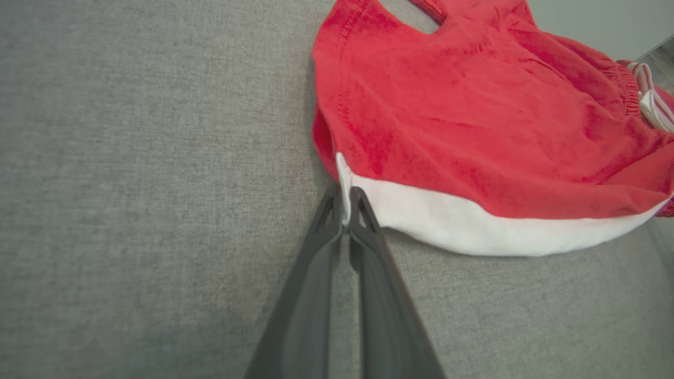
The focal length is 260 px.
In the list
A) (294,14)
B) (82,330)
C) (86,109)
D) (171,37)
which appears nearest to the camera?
(82,330)

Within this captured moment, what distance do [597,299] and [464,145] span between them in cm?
11.8

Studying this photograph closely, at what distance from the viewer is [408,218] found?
113mm

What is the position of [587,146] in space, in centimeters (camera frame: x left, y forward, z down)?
(-19.4, 18.9, -2.6)

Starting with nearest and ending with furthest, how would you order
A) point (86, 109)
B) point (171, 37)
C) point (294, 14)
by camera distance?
1. point (86, 109)
2. point (171, 37)
3. point (294, 14)

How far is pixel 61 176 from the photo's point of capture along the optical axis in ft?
0.258

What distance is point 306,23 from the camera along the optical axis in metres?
0.150

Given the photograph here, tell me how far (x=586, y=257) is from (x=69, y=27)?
290 mm

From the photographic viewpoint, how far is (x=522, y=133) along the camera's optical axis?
16.8cm

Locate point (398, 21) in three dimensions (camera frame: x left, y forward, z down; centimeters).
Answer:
(-4.2, 16.6, -10.5)

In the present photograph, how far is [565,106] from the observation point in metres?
0.202

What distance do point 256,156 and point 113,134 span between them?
0.050m

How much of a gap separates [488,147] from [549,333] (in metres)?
0.101

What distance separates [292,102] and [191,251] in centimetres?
7.6

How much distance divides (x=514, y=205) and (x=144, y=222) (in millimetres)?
171

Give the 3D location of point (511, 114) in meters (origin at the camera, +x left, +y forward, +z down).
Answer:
(-0.122, 0.175, -0.046)

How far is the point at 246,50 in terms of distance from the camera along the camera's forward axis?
4.92 inches

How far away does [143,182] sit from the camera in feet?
0.283

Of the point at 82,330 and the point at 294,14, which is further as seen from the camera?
the point at 294,14

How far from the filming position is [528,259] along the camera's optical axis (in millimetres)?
130

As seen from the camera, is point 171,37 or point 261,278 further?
point 171,37

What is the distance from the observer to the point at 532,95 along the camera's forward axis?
195 mm

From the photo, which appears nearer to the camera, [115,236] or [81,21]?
[115,236]
